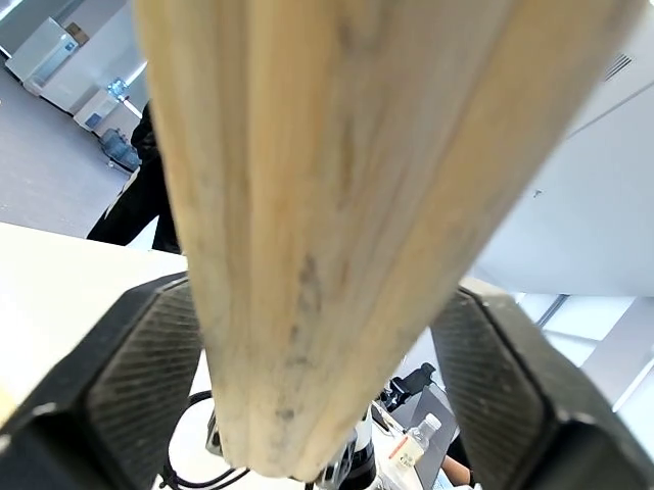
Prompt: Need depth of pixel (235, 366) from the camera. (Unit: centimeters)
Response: 7.9cm, roughly.

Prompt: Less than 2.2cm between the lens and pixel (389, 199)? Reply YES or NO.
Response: NO

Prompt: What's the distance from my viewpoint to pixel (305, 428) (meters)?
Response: 0.096m, roughly.

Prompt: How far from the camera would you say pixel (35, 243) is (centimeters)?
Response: Depth: 51.8cm.

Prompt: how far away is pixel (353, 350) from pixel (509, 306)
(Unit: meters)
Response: Straight line: 0.034m.

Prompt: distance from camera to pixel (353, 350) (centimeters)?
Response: That's 6.9cm.

